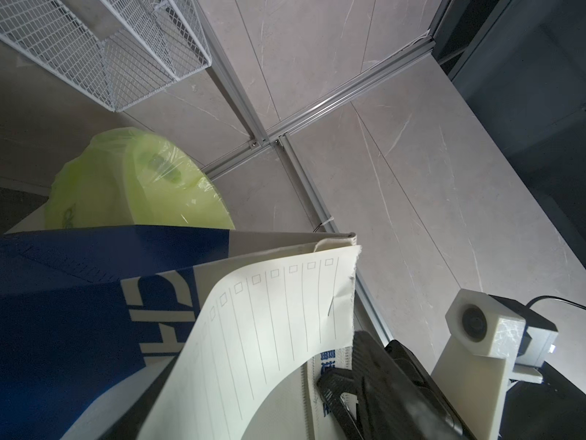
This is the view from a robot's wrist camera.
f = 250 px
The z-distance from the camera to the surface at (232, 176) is 746 millimetres.
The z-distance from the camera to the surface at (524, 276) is 611 millimetres.
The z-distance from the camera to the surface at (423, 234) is 652 millimetres.
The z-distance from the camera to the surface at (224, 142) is 651 millimetres.
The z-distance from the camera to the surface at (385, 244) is 663 millimetres.
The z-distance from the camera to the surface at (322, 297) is 140 millimetres.
